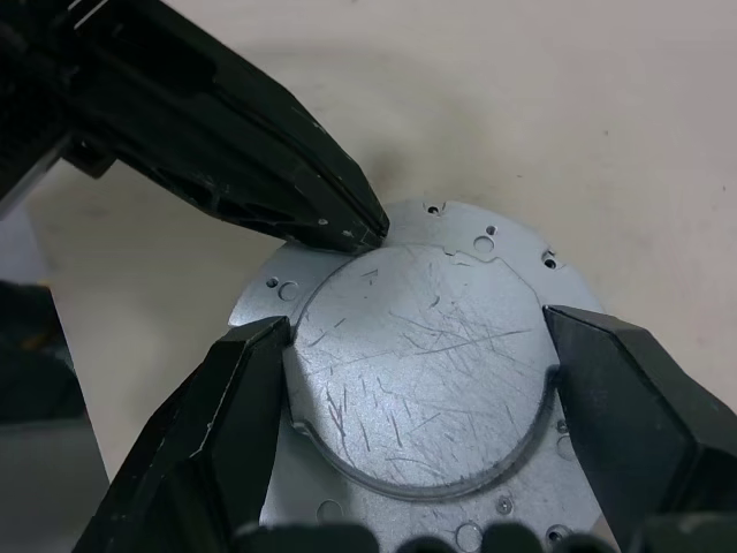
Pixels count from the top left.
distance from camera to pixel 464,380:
94 mm.
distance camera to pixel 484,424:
89 mm.
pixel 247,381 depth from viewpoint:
76 mm.
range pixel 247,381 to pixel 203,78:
58 mm.
